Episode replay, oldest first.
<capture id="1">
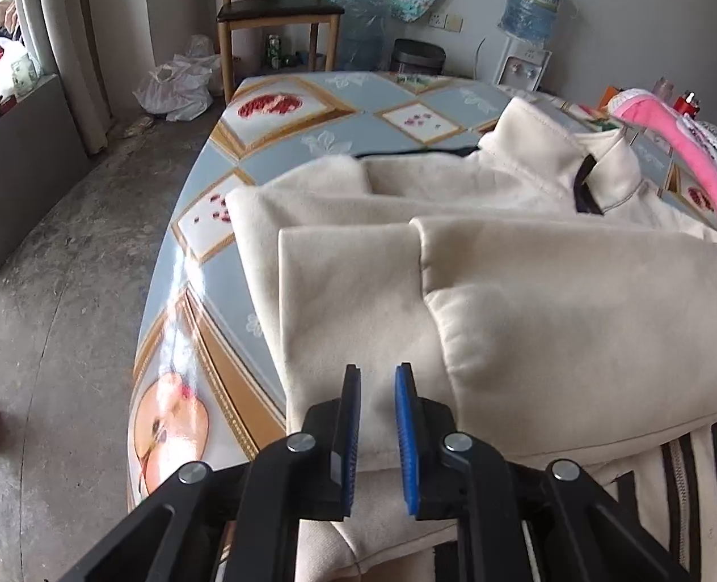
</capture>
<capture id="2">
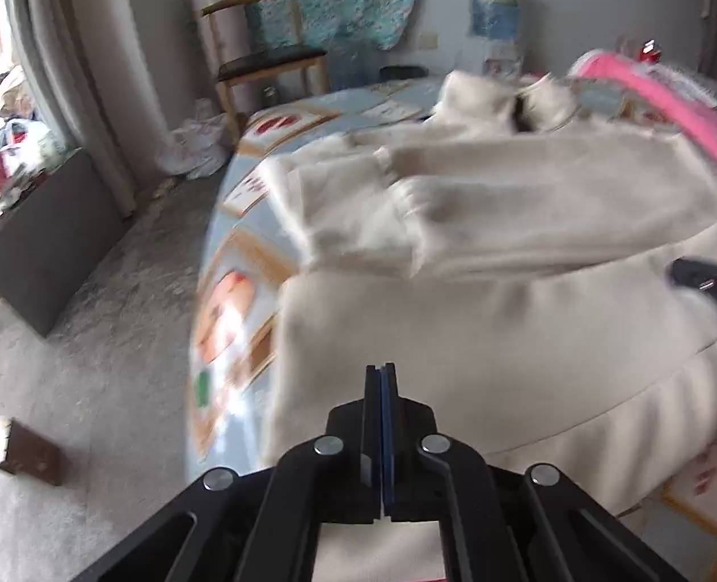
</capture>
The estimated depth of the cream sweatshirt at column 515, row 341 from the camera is 15.6 centimeters.
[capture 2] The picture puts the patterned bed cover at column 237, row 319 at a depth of 21.3 centimeters.
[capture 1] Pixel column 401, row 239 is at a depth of 16.7 centimeters.
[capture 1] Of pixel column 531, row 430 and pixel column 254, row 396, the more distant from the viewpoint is pixel column 254, row 396.
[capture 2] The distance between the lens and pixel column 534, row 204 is 22.4 centimeters.
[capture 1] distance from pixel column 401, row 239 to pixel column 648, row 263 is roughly 20.6 centimeters
